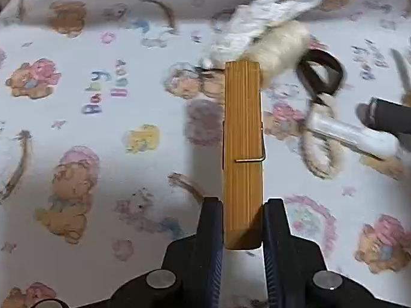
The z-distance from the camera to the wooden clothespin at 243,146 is 129 mm.
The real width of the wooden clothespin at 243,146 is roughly 15 mm.
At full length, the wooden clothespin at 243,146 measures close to 71 mm.
